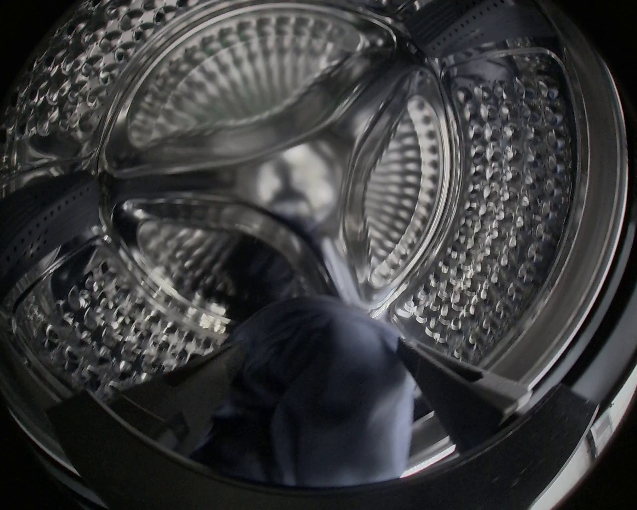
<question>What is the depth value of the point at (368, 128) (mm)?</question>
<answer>153</answer>
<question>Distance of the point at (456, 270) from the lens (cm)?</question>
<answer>23.6</answer>
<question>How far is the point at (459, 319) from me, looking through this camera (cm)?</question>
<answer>20.8</answer>
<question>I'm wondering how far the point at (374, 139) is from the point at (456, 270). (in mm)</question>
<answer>237</answer>
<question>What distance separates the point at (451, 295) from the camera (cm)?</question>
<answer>23.1</answer>
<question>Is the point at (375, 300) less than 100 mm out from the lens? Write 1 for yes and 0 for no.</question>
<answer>0</answer>
